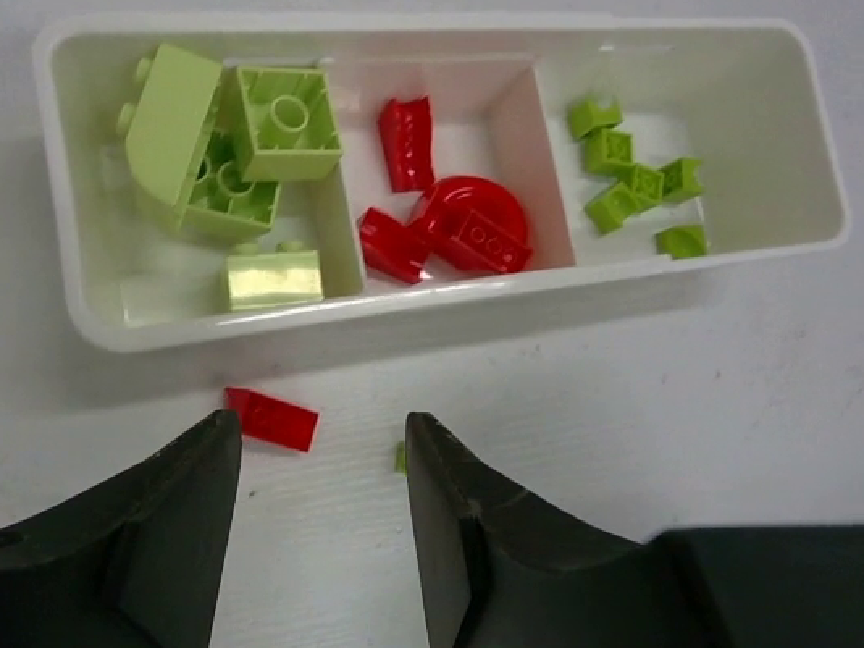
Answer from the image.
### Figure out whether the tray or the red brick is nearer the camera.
the tray

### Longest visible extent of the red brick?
3.4cm

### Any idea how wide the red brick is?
1.6cm

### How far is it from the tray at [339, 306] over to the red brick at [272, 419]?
6.0cm

